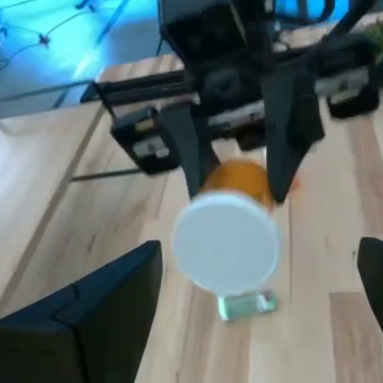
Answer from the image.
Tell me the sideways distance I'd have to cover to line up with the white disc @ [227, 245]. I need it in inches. 0.4 left
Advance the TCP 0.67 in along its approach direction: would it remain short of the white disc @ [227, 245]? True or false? True.
